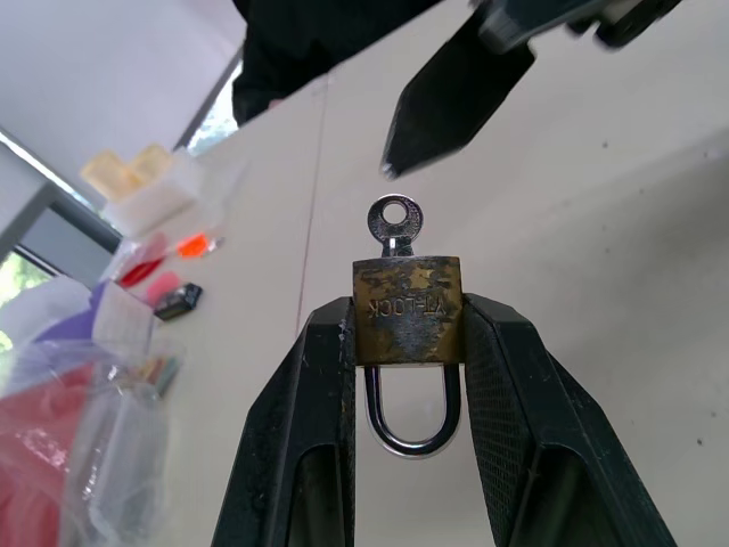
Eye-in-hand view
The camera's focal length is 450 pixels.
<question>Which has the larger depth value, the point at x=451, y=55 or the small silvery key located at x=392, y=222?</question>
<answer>The point at x=451, y=55.</answer>
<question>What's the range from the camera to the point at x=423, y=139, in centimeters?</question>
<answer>Around 13.6 centimeters.</answer>
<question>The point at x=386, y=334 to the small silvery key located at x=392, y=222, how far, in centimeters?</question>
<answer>Around 2.7 centimeters.</answer>
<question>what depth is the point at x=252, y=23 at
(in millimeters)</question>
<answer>Around 905 millimeters.</answer>
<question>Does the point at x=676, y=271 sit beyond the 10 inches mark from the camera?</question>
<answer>No.</answer>
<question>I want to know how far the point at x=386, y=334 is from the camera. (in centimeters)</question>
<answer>Around 9.5 centimeters.</answer>
